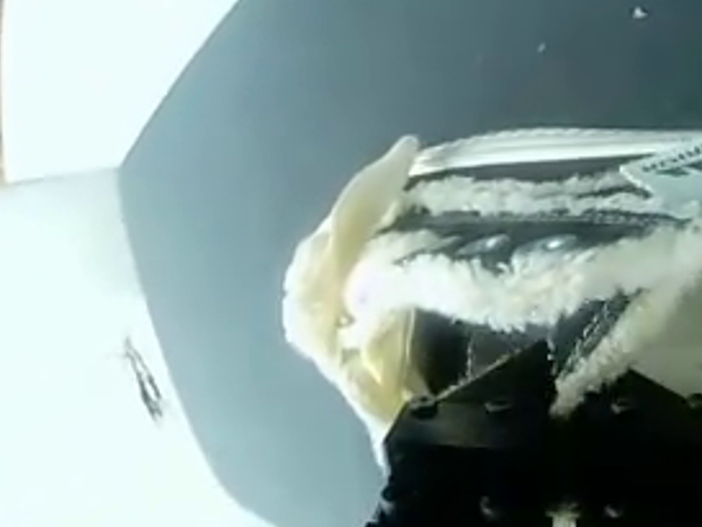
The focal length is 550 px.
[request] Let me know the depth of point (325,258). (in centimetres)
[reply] 15.7
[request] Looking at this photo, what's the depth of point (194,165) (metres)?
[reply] 0.381
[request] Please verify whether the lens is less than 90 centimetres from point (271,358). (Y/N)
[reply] Y
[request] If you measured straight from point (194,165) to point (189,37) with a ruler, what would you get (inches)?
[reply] 3.6
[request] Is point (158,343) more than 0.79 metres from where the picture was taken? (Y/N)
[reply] N
